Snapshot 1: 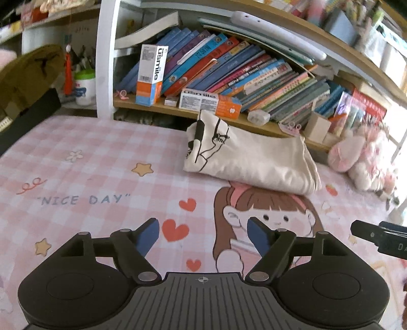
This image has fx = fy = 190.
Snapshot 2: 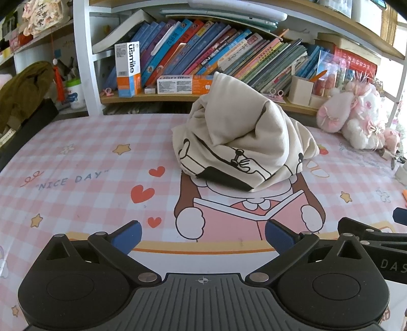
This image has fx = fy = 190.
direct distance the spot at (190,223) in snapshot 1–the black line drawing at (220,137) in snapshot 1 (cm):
17
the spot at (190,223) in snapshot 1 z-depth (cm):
24
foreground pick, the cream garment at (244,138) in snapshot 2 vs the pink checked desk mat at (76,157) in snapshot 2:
cream garment
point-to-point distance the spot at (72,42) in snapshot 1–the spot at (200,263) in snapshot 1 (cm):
88
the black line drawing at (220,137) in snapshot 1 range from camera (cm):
34
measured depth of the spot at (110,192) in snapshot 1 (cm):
25
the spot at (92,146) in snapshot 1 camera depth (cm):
32
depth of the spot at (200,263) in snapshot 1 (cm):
20
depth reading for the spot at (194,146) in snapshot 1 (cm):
30
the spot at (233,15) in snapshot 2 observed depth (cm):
31
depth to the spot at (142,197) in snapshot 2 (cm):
24
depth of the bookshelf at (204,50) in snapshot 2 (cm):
41
